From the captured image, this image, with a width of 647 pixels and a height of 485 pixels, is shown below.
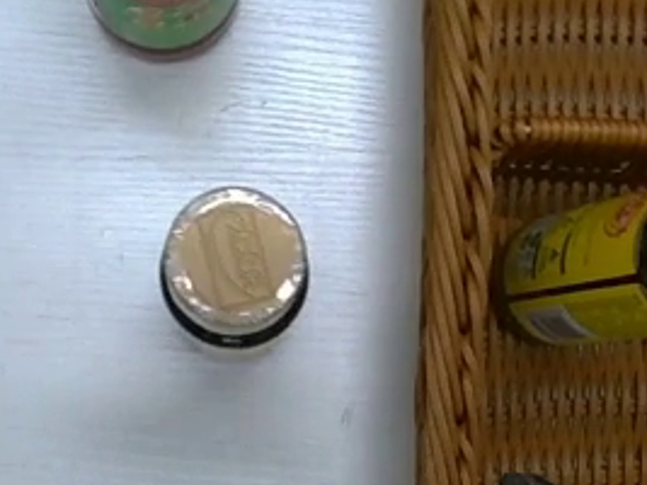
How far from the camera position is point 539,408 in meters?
0.339

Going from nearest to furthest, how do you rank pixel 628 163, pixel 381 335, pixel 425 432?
pixel 425 432, pixel 628 163, pixel 381 335

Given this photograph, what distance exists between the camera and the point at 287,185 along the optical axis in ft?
1.129

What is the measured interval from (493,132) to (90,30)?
146 mm

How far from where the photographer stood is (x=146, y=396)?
330 mm

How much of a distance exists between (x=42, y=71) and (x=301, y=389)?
14.4 centimetres

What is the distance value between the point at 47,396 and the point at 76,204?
0.068m

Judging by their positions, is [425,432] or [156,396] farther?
[156,396]

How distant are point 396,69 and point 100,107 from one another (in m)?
0.105

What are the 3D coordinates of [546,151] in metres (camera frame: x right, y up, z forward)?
(0.068, 0.027, 0.303)

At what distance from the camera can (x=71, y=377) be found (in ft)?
1.078

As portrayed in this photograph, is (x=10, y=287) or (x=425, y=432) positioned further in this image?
(x=10, y=287)

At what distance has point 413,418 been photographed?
1.111 feet

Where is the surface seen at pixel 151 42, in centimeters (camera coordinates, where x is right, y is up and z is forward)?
(-5.7, 6.5, 32.4)

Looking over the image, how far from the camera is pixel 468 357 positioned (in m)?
0.283

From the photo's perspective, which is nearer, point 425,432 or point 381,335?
point 425,432

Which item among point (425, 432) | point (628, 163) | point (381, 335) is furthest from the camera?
point (381, 335)

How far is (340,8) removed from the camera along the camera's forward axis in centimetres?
35.3

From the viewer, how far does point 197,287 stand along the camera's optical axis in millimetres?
186

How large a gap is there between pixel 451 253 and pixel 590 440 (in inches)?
4.03

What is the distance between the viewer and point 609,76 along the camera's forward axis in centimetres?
35.4

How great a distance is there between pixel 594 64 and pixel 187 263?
0.715ft

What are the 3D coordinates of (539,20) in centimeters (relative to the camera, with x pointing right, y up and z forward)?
(7.5, 7.6, 35.3)
